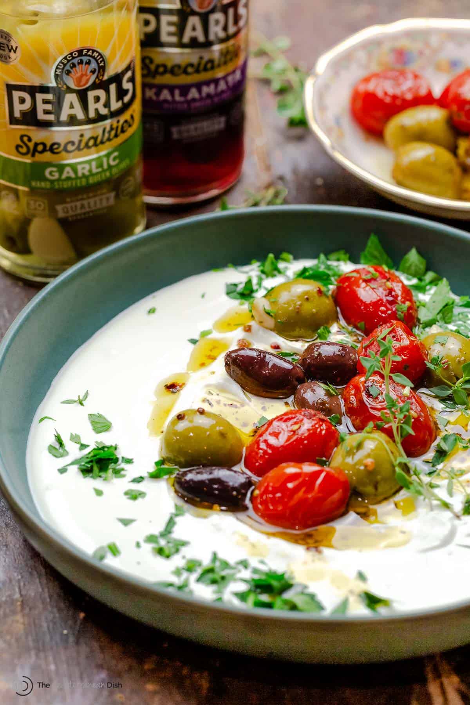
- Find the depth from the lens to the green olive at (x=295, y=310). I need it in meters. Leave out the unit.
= 0.429
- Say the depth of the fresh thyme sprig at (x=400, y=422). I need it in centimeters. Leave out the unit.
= 37.9
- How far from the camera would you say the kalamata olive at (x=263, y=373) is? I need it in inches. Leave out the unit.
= 15.7
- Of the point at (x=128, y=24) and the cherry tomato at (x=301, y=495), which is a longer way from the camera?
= point at (x=128, y=24)
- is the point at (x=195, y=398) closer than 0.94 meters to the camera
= yes
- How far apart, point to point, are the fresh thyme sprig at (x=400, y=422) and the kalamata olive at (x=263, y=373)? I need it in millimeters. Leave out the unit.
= 48
